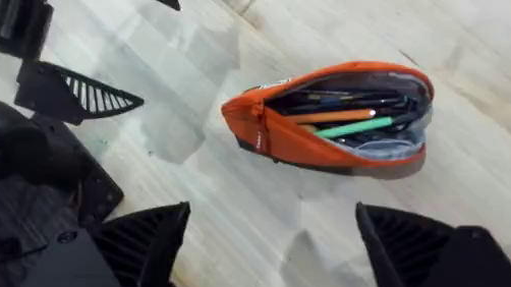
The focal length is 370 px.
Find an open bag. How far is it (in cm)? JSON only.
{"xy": [294, 128], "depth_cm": 37.8}
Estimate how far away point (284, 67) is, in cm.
48.3
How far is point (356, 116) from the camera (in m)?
0.41
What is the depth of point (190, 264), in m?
0.49
